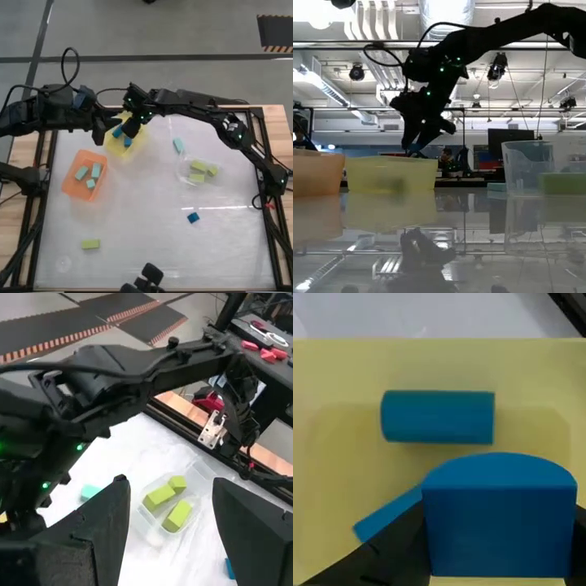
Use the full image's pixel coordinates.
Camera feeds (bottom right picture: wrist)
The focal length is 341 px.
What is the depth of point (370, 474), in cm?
21.1
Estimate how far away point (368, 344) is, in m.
0.154
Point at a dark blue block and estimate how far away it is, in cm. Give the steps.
Location: (496, 517)
Edge pixels: (424, 515), (576, 515)
Span in the image = 576 - 424 = 152 px
True span ~ 3.9 cm
Distance = focal length * true span / span in the image = 341 * 3.9 / 152 = 8.7 cm
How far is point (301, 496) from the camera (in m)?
0.210
